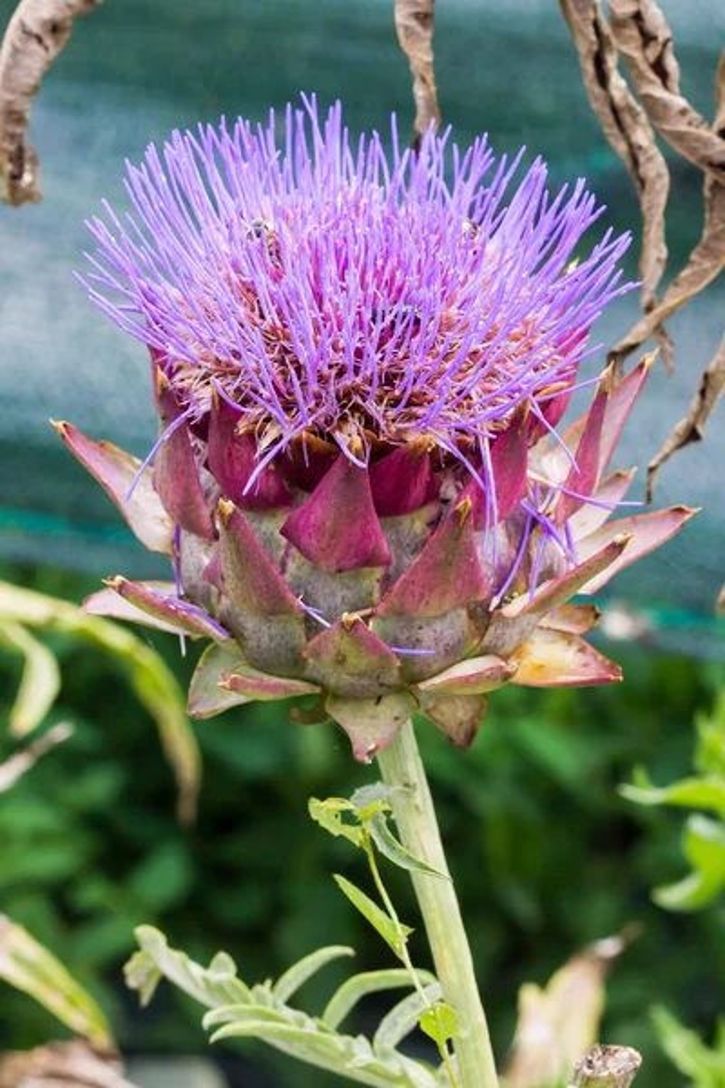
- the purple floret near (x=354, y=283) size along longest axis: 10 cm.
